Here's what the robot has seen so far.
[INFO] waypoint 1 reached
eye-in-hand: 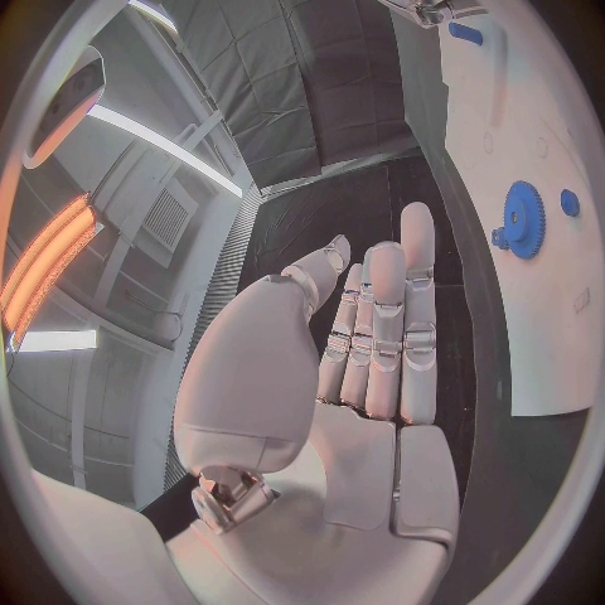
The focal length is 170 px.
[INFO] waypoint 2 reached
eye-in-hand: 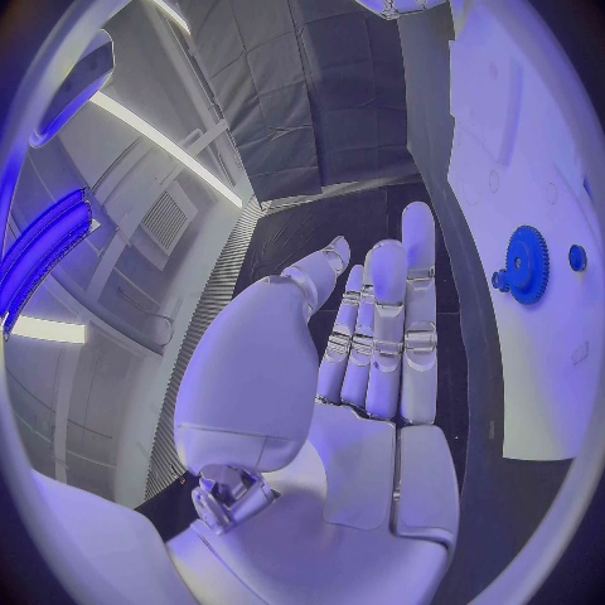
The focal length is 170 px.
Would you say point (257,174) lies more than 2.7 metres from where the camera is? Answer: No.
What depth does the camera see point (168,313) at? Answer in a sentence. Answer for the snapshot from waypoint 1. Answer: Point (168,313) is at a depth of 1.47 metres.
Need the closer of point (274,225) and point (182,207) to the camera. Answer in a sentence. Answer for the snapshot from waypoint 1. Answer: From the camera's viewpoint, the closer of point (274,225) and point (182,207) is point (274,225).
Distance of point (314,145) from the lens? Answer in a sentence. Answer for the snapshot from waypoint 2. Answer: Point (314,145) is at a depth of 0.99 metres.
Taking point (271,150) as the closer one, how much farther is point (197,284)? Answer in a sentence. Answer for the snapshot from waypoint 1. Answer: From the camera, point (197,284) is more distant than point (271,150) by 0.39 metres.
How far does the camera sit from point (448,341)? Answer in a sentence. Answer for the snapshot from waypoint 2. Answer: The distance from the camera to point (448,341) is 0.57 metres.
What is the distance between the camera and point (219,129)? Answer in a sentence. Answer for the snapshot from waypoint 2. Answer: The distance from the camera to point (219,129) comes out to 1.60 metres.
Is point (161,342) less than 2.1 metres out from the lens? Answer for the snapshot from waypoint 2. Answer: Yes.
